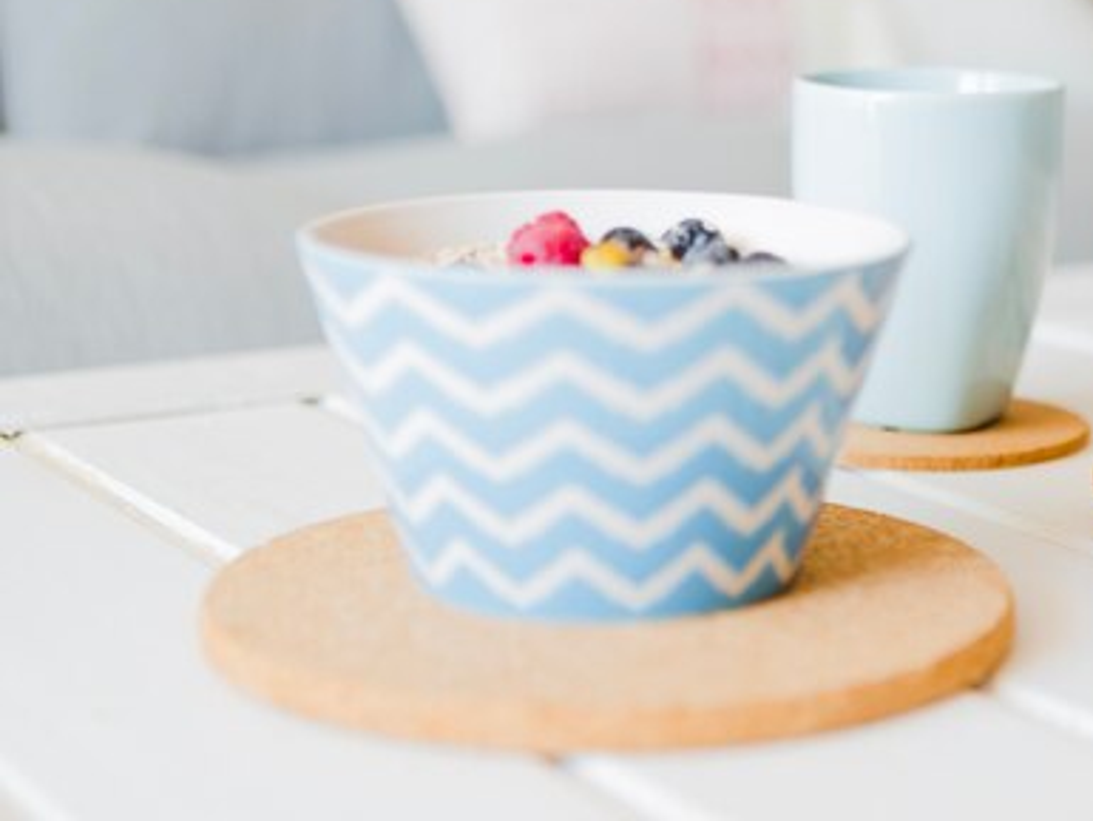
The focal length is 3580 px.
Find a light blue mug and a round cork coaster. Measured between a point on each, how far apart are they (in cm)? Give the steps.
Light blue mug: at (949, 217), depth: about 106.4 cm
Round cork coaster: at (611, 677), depth: about 81.6 cm
Difference in the image plane: about 13.9 cm
Depth difference = 106.4 - 81.6 = 24.8 cm
Distance = sqrt(difference in the image plane^2 + depth difference^2) = sqrt(13.9^2 + 24.8^2) = 28.4 cm
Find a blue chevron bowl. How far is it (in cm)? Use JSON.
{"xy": [600, 396], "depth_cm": 82.4}
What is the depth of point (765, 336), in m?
0.830
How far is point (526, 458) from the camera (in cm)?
83.1
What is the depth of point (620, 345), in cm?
81.8
